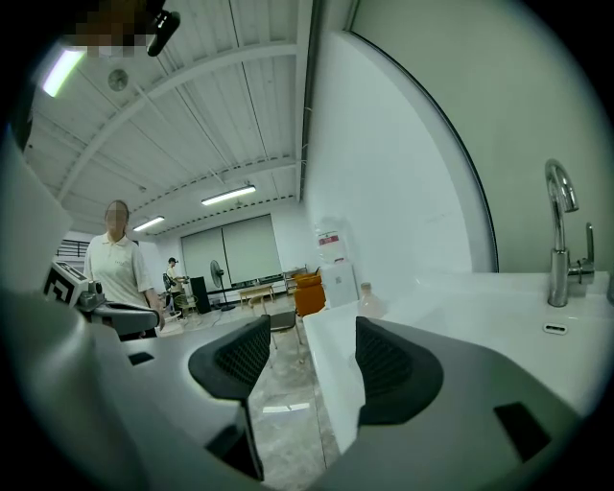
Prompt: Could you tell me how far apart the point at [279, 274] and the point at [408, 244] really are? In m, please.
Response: Somewhere around 3.826 m.

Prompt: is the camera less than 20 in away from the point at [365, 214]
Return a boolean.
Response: False

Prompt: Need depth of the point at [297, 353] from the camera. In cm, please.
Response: 134.1 cm from the camera.

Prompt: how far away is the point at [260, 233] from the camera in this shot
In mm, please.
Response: Roughly 4099 mm.

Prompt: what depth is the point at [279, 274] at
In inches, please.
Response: It's roughly 160.7 in from the lens.

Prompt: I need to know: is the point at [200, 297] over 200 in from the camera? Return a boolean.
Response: False

